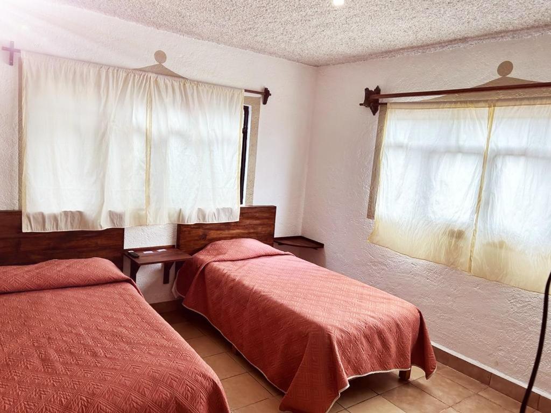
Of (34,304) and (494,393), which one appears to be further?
(494,393)

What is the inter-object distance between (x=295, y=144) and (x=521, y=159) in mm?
2033

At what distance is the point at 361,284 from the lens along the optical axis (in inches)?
120

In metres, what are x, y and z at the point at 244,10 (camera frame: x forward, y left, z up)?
(2.59, 0.20, 1.22)

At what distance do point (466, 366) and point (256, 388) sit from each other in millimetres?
1529

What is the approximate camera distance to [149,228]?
3320 millimetres

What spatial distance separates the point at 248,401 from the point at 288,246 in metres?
2.02

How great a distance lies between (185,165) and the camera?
337cm

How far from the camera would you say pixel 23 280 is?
2.41m

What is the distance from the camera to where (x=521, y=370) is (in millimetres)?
2705

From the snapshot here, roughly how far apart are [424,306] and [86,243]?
259 centimetres

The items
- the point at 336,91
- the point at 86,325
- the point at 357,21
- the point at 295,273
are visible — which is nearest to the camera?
the point at 86,325

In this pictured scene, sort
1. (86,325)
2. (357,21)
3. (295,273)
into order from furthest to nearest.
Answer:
(295,273), (357,21), (86,325)

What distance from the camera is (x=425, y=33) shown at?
2789mm

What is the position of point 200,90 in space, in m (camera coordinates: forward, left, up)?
(3.36, 0.60, 0.94)

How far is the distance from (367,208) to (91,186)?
2.23 metres

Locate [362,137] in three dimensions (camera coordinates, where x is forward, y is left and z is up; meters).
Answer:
(3.68, -0.77, 0.61)

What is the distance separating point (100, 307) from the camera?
2283mm

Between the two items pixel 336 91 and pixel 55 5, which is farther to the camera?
pixel 336 91

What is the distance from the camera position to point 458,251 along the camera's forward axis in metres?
2.96

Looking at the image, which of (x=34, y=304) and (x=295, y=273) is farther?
(x=295, y=273)

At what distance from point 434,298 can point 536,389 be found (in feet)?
2.75

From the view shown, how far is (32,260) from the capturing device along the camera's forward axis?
2.82m
